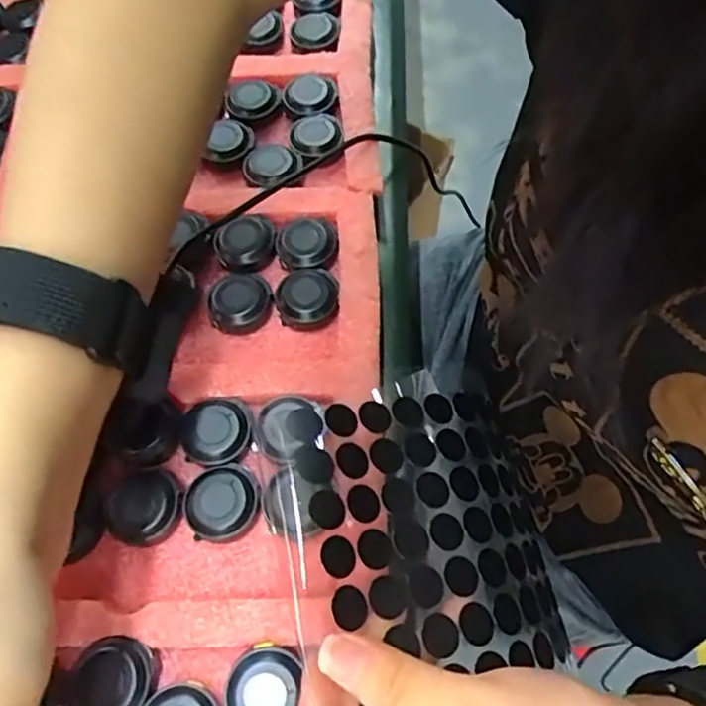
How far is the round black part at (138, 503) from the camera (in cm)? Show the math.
Endpoints: (103, 508), (181, 508)
Actual size ≈ 3.2 cm
Size in the image = 181 − 103 = 78 px
Focal length ≈ 620 px
Depth = focal length × actual size / size in the image = 620 × 3.2 / 78 = 25.4 cm
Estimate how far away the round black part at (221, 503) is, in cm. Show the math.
Endpoints: (221, 466), (221, 542)
Actual size ≈ 3.1 cm
Size in the image = 542 − 466 = 76 px
Depth = focal length × actual size / size in the image = 620 × 3.1 / 76 = 25.3 cm
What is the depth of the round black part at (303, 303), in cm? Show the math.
Endpoints: (274, 300), (339, 300)
Actual size ≈ 3.0 cm
Size in the image = 339 − 274 = 65 px
Depth = focal length × actual size / size in the image = 620 × 3.0 / 65 = 28.6 cm
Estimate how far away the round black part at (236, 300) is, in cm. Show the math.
Endpoints: (207, 302), (272, 302)
Actual size ≈ 3.1 cm
Size in the image = 272 − 207 = 65 px
Depth = focal length × actual size / size in the image = 620 × 3.1 / 65 = 29.6 cm
